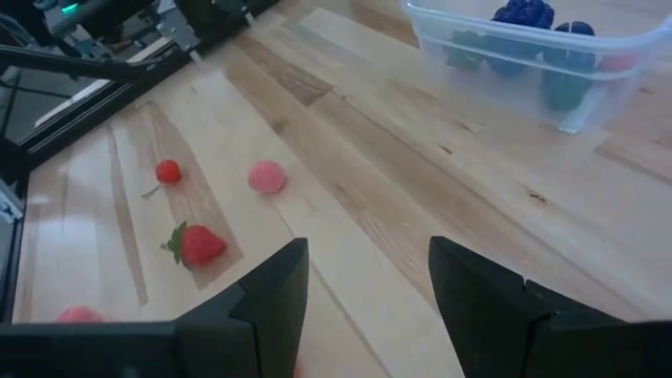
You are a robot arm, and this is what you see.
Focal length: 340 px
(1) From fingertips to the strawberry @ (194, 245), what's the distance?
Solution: 21.1 centimetres
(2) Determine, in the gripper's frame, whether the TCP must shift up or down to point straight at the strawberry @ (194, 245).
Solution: down
